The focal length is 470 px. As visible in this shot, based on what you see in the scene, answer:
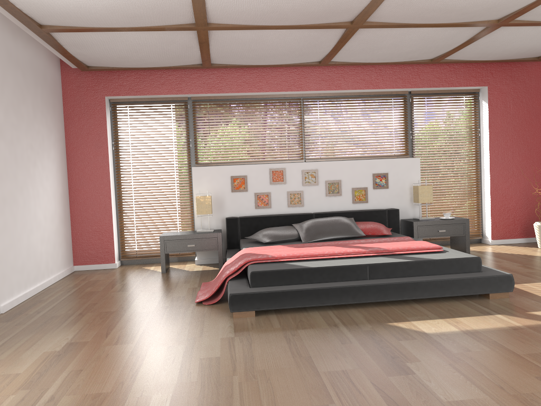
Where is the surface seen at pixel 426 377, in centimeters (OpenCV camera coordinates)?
(75, 85, 227)

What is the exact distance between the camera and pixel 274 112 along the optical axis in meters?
6.14

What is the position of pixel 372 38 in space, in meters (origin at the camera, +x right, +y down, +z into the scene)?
(1.02, -1.64, 4.68)

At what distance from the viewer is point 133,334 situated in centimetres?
315

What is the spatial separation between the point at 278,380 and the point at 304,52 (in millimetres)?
3648

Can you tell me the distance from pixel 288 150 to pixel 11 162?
10.6ft

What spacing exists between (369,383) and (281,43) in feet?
11.2

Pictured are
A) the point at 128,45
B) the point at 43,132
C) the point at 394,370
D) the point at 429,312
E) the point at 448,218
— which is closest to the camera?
the point at 394,370

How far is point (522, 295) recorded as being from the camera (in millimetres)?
3684

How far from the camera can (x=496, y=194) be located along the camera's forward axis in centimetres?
625

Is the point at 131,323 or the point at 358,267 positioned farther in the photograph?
the point at 358,267

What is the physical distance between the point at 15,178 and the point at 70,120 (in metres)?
1.62

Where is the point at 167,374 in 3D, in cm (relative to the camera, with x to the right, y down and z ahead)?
(-54, 90, 245)

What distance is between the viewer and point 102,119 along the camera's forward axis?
5694 millimetres

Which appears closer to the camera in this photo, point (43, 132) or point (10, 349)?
point (10, 349)

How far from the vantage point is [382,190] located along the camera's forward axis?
5.99 metres

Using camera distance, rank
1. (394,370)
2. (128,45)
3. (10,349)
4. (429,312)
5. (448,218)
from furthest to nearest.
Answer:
(448,218) → (128,45) → (429,312) → (10,349) → (394,370)

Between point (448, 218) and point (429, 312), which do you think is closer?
point (429, 312)

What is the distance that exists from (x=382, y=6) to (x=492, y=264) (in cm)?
290

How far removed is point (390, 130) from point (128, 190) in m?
3.51

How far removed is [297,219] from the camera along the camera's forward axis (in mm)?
5698

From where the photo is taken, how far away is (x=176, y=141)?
19.6 feet

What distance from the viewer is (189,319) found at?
11.3ft
